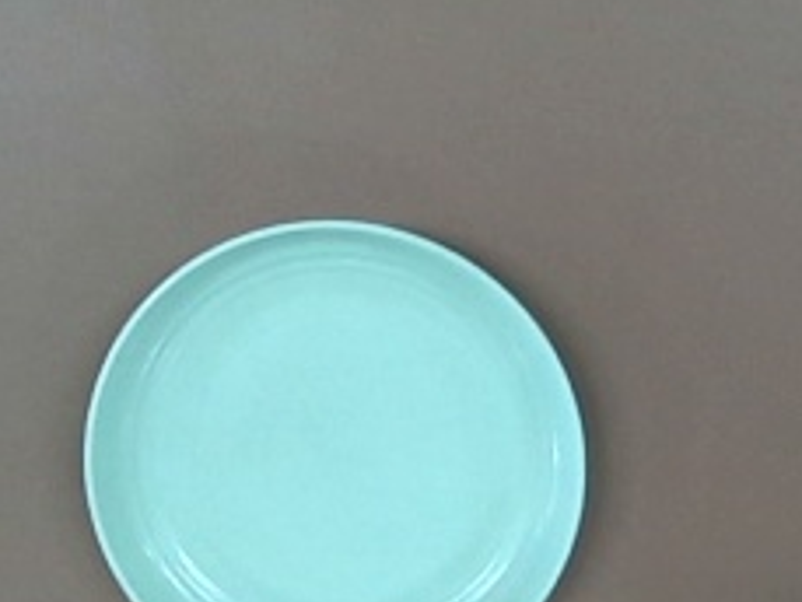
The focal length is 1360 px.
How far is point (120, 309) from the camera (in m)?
0.553
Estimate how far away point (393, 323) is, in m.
0.544
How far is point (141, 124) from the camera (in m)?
0.537
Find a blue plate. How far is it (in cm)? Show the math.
Pixel: (330, 421)
Endpoints: (85, 463), (583, 463)
Size in the image = 583 − 85 = 498 px
Physical size ≈ 19.8 cm
Depth = focal length × physical size ÷ size in the image = 1360 × 19.8 ÷ 498 = 54.1 cm
